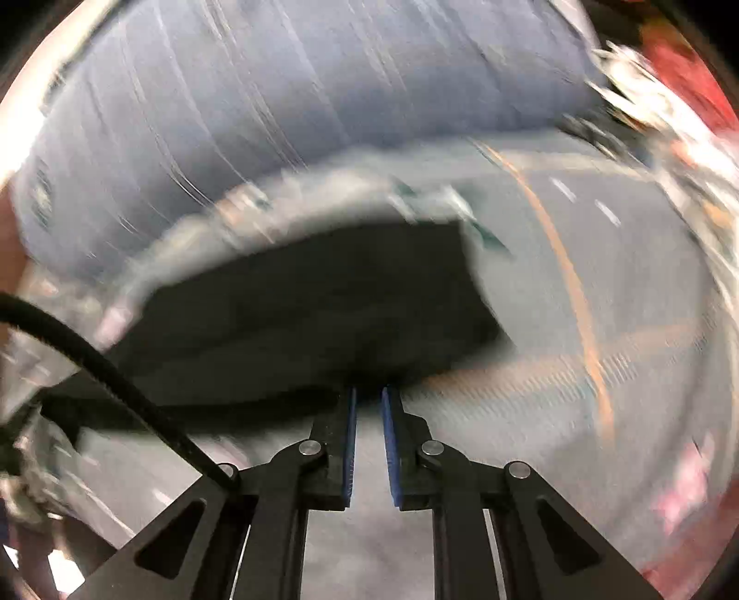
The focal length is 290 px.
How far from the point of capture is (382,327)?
0.152 meters

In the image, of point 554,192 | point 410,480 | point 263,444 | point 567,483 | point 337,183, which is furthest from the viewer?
point 337,183

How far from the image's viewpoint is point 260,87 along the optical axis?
23.4cm

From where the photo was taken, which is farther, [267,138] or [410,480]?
[267,138]

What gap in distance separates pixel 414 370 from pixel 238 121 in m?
0.346

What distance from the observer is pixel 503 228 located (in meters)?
0.178

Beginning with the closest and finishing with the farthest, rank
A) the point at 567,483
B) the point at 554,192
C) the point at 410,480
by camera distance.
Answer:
the point at 410,480, the point at 567,483, the point at 554,192

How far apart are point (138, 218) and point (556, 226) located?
554mm

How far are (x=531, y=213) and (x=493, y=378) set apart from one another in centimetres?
12.9

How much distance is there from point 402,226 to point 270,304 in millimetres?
107

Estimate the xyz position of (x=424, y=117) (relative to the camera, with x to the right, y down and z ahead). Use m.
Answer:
(0.071, -0.241, 0.273)

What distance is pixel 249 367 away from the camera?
162 millimetres

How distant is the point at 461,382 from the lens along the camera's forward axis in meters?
0.147

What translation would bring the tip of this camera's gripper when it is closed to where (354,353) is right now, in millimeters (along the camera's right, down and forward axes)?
(-6, -18, 20)

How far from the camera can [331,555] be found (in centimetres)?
12.7

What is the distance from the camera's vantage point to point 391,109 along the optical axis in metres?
0.266

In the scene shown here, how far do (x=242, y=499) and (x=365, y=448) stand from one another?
99 mm

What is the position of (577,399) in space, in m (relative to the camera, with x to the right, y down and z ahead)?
(0.119, 0.046, 0.122)

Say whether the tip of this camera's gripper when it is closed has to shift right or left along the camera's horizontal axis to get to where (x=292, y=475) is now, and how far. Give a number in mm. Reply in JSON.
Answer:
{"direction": "left", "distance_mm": 20}

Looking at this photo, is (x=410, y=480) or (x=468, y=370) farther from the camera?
(x=468, y=370)

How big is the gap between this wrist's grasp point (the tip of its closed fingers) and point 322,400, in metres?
0.030

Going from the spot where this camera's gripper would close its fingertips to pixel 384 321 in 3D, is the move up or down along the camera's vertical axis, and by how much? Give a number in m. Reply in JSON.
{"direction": "up", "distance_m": 0.035}

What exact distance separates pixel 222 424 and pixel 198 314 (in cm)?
9.3

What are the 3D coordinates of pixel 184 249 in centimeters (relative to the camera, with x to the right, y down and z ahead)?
(-24.1, -9.1, 31.6)

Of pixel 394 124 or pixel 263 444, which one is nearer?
pixel 263 444

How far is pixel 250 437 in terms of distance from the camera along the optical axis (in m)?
0.155

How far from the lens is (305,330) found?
0.164 meters
